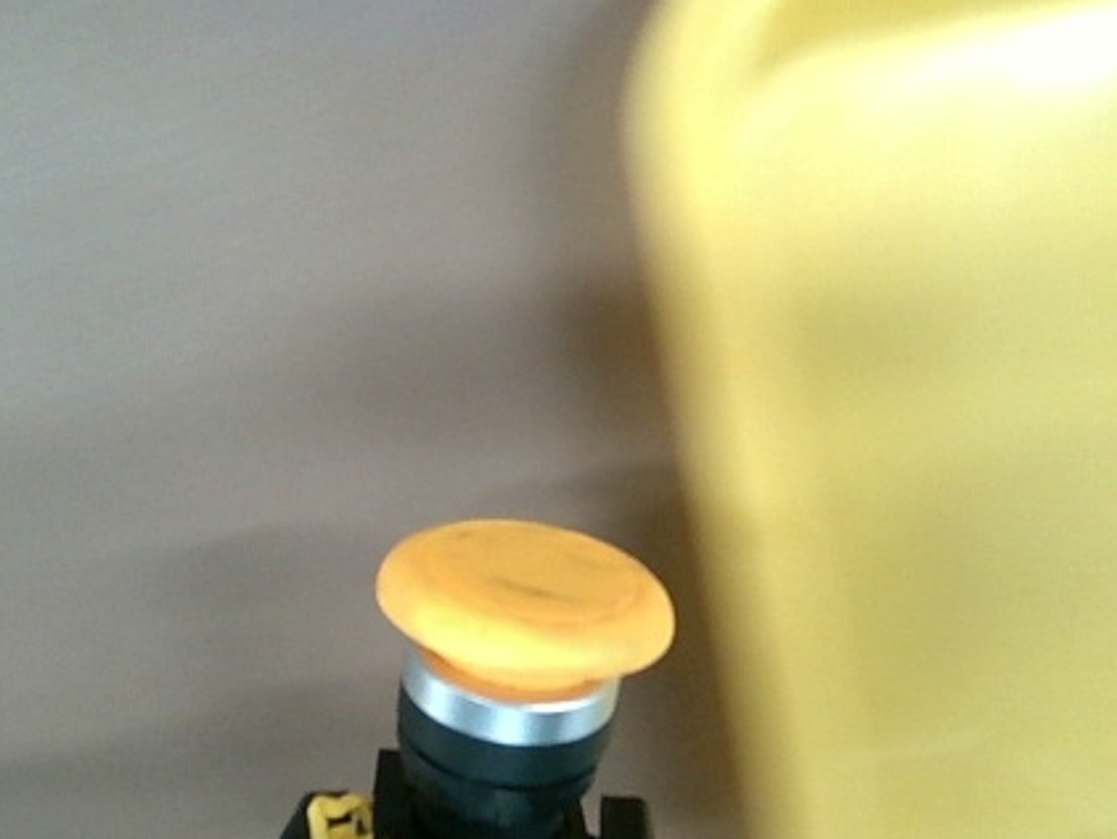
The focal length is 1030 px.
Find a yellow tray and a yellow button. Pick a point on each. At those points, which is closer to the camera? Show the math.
Yellow tray: at (1007, 133), depth ≈ 20.9 cm
Yellow button: at (530, 612), depth ≈ 12.7 cm
Compare the depths: 12.7 < 20.9
Answer: yellow button
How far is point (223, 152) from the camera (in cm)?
18.9
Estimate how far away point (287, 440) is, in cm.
20.2
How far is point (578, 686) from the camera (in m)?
0.128
